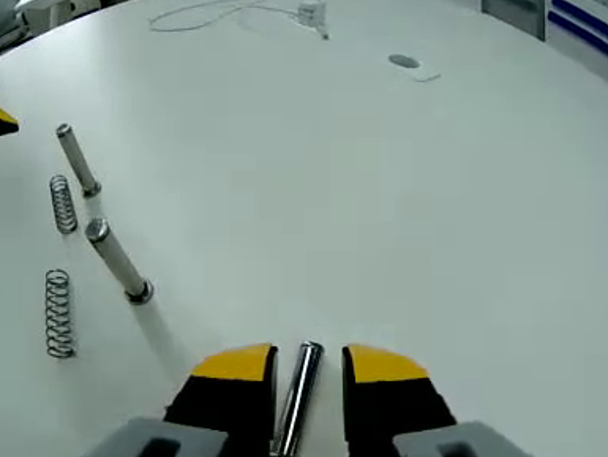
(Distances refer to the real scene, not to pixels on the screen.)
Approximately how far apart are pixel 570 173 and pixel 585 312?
165 millimetres

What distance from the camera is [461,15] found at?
1.988 ft

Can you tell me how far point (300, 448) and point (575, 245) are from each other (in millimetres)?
240

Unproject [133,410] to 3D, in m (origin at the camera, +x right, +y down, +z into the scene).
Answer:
(-0.082, 0.091, 0.129)

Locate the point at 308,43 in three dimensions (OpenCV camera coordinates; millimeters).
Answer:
(5, -241, 389)

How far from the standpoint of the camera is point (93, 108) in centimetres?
28.2

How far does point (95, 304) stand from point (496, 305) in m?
0.232

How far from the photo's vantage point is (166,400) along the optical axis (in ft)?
0.442

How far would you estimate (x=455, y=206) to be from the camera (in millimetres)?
219

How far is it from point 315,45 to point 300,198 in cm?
27.7

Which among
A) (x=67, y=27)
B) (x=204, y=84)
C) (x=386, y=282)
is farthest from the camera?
(x=67, y=27)

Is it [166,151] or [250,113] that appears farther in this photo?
[250,113]

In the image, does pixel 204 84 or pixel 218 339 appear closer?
pixel 218 339

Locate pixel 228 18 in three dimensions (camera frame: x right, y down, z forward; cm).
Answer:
(-12.8, -34.0, 45.7)

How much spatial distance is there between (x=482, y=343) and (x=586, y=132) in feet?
1.222

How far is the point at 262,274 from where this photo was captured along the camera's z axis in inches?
7.17

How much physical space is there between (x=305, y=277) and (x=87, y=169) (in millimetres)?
168

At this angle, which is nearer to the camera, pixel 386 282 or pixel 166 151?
pixel 386 282

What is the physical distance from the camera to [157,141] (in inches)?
9.84

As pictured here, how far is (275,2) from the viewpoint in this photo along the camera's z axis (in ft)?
1.732

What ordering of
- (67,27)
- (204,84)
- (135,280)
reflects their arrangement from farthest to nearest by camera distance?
(67,27), (204,84), (135,280)

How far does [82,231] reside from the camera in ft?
0.624

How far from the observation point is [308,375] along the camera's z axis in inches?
5.55
